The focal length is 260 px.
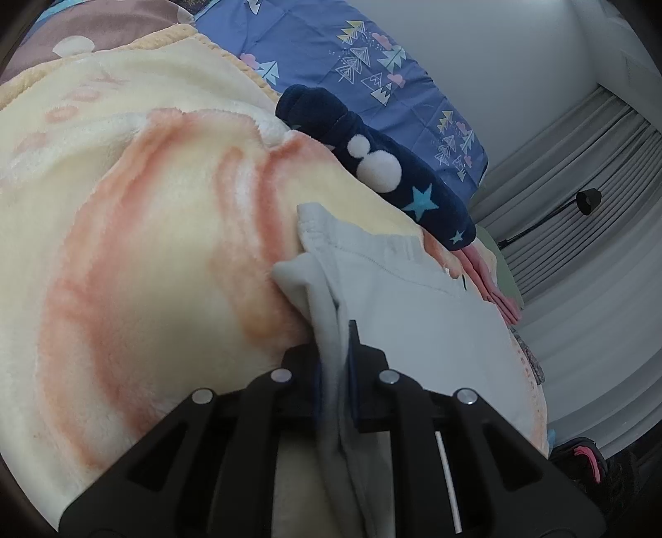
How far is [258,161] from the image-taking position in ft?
0.52

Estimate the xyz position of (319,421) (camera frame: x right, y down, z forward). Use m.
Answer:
(-0.004, 0.051, 0.071)

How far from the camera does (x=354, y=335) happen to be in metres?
0.11

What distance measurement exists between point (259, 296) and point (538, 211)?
1656 mm

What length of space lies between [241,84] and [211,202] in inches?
13.57

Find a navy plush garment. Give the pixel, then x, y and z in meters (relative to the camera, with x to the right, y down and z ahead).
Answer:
(372, 166), at (0.053, -0.126, 0.309)

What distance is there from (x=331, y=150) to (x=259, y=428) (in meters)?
0.30

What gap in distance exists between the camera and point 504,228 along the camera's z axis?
1278 millimetres

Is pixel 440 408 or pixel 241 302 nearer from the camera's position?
pixel 440 408

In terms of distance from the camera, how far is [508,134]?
1.19 metres

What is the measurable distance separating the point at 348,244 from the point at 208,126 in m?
0.13

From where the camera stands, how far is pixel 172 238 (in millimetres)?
86

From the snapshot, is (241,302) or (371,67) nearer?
(241,302)

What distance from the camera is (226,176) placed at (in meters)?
0.13

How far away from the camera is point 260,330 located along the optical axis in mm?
97

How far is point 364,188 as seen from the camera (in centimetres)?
28.8

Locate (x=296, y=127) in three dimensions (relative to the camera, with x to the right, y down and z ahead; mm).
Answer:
(-43, -164, 272)

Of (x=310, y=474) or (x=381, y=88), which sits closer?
(x=310, y=474)
